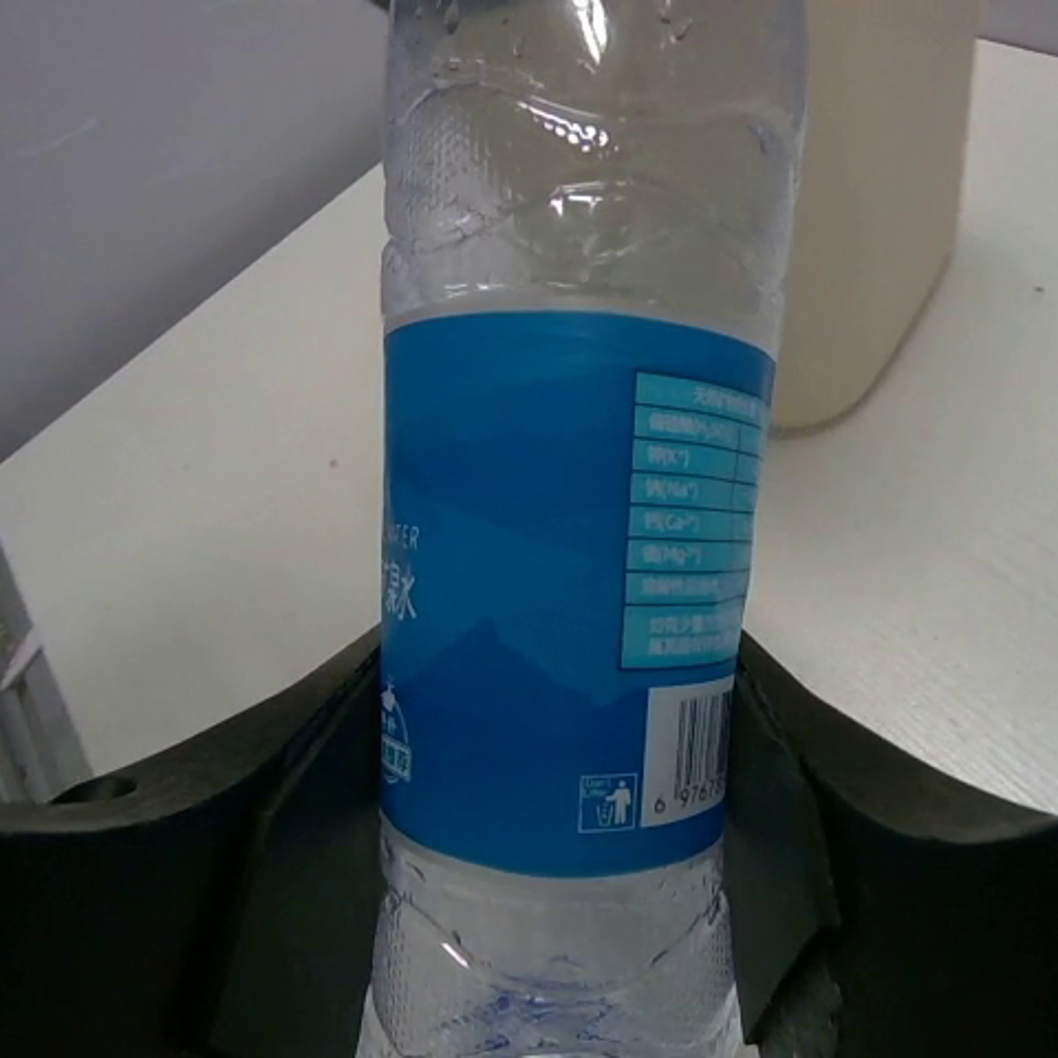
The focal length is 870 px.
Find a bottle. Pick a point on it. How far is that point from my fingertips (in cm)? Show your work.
Where the fingertips would meet: pixel (563, 638), depth ≈ 14.9 cm
Bottle: pixel (567, 554), depth ≈ 10.0 cm
Ahead = object depth − fingertip depth = 10.0 − 14.9 = -4.9 cm
Right of the fingertips ≈ 0.3 cm
Down from the fingertips ≈ -1.5 cm
Straight-line distance = √(ahead² + right² + down²) = √((-4.9)² + 0.3² + (-1.5)²) = 5.1 cm
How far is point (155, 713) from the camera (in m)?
0.472
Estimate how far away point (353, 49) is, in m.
0.685
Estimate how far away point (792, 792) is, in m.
0.081
